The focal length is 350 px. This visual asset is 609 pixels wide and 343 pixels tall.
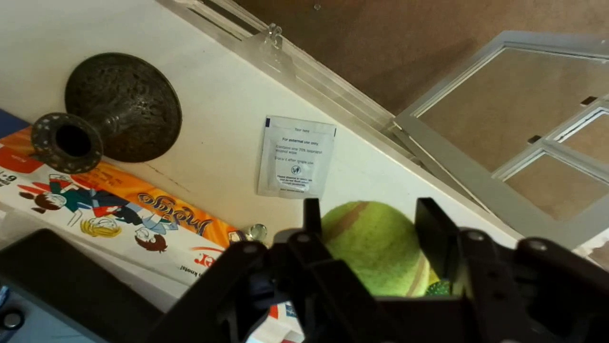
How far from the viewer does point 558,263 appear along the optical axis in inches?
4.26

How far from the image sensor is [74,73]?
0.280m

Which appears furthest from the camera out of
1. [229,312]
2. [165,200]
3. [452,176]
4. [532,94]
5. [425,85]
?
[425,85]

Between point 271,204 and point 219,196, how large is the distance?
51 mm

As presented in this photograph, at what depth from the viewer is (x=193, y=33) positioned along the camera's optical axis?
276mm

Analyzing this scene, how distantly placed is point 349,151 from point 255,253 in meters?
0.222

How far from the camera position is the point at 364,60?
1319 millimetres

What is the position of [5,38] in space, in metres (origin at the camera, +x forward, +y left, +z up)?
(0.269, 0.232, 0.104)

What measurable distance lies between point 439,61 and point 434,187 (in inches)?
45.30

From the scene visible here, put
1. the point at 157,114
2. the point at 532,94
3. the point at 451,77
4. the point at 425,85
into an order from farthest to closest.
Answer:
the point at 425,85
the point at 451,77
the point at 532,94
the point at 157,114

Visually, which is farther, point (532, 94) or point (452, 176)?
point (532, 94)

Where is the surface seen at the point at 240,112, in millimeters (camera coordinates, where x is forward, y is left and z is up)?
(304, 58, 53)

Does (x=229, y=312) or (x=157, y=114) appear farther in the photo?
(x=157, y=114)

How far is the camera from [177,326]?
0.085 meters

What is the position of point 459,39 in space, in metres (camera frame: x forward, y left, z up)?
(1.309, -0.572, 0.502)

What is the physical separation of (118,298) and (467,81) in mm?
1300

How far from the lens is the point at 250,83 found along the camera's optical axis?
0.966 feet

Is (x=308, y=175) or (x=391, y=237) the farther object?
(x=308, y=175)

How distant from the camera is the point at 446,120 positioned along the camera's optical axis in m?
1.165

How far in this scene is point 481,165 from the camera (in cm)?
89.4

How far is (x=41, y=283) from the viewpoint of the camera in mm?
182

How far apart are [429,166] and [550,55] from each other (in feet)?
1.564

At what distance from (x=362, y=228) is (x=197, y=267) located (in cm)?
16.0
